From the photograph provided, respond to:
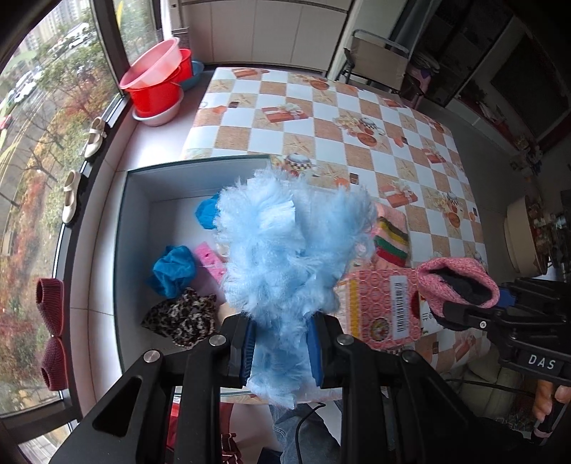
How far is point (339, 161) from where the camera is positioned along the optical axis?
0.402m

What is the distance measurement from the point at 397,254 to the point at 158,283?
1.195ft

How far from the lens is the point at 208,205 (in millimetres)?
273

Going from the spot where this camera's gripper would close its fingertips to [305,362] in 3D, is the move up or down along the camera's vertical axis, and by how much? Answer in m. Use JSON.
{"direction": "down", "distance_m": 0.025}

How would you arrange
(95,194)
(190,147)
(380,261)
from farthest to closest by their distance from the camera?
(95,194) > (190,147) > (380,261)

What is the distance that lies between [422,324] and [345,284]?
0.178 metres

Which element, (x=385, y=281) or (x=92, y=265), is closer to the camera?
(x=385, y=281)

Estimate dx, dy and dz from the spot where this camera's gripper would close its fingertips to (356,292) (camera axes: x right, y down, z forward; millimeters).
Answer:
(69, 9, 55)

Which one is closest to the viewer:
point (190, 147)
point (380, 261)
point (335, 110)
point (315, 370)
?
point (315, 370)

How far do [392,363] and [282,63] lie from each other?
1.778m

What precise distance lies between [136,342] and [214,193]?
0.250m

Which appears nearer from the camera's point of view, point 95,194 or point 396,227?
point 396,227

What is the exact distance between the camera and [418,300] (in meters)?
0.186

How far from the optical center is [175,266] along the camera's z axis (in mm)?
245

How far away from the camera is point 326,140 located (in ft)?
1.351

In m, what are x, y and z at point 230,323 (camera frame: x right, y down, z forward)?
(-0.022, 0.034, 0.089)

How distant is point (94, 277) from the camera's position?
2.416 feet

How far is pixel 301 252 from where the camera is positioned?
0.272 feet

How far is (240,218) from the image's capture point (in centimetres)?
8.0

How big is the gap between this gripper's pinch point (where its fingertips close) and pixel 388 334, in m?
0.116

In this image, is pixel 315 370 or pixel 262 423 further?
pixel 262 423

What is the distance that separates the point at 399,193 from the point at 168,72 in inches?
44.24

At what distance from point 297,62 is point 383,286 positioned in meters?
1.692

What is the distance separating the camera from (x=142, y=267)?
278mm

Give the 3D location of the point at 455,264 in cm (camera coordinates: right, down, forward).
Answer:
(12.0, 1.4, 11.4)

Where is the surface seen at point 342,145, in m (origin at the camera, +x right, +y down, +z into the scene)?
(0.129, -0.207, 0.415)

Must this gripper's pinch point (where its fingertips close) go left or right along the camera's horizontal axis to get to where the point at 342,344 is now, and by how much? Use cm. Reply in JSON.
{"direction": "right", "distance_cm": 2.4}
